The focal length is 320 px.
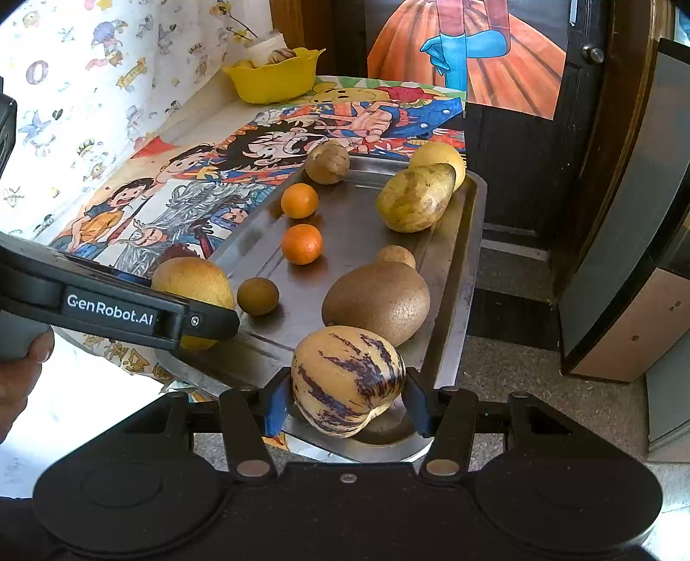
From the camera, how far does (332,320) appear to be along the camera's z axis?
0.610ft

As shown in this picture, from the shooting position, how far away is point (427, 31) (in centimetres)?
65.2

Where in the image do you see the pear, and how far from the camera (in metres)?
[192, 283], 0.174 metres

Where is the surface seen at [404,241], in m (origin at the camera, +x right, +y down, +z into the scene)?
(0.046, -0.047, 0.264)

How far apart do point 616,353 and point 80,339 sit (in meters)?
1.057

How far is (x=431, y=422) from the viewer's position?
0.092m

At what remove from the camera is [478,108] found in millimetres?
801

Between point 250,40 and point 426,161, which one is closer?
point 426,161

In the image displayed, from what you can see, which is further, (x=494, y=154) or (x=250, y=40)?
(x=494, y=154)

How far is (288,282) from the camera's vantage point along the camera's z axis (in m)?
0.243

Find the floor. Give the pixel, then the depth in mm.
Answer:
(518, 376), 826 mm

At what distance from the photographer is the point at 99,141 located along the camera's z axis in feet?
1.044

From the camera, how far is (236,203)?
31.2 cm

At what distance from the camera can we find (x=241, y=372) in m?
0.195

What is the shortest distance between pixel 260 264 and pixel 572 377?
96.1 cm

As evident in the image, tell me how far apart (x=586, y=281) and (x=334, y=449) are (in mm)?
913

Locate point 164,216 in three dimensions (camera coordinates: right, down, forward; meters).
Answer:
(-0.208, -0.092, 0.316)

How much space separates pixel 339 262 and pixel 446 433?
19.6 centimetres

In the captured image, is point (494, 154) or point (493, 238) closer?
point (494, 154)

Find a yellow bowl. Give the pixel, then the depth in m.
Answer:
(276, 78), 0.500 m
